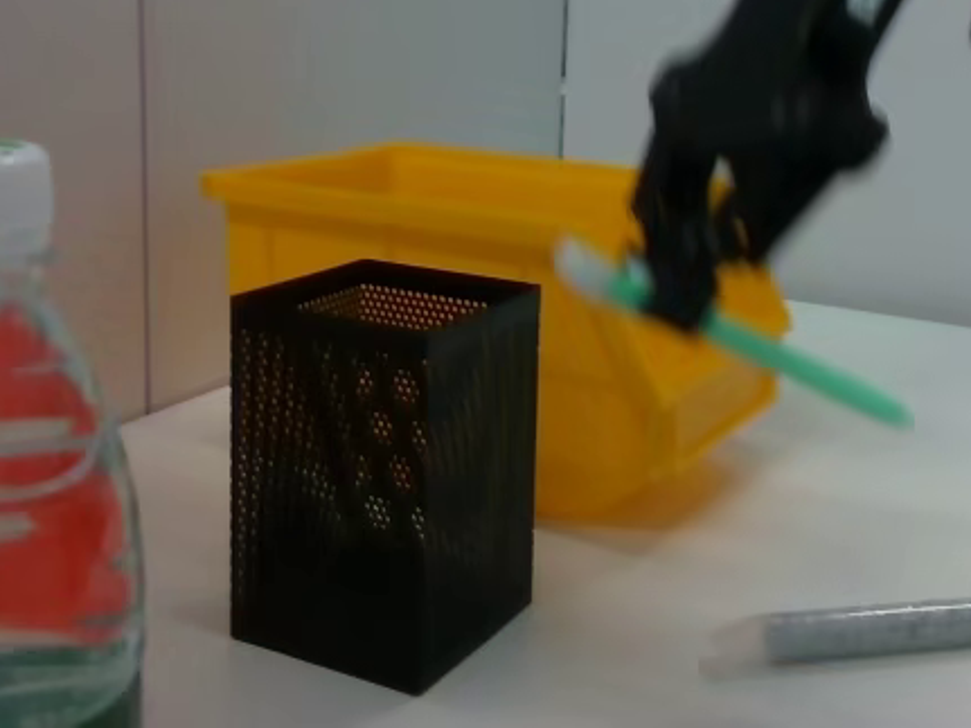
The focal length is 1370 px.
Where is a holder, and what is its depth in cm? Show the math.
Position in the image: (379, 469)
Edges: (230, 476), (535, 476)
Span in the image = 535 - 230 = 305 px
Physical span ≈ 9.6 cm
Depth = focal length · physical span / span in the image = 1370 · 9.6 / 305 = 43.1 cm
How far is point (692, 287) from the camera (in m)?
0.40
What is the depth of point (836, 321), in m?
0.84
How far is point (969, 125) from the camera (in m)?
0.84
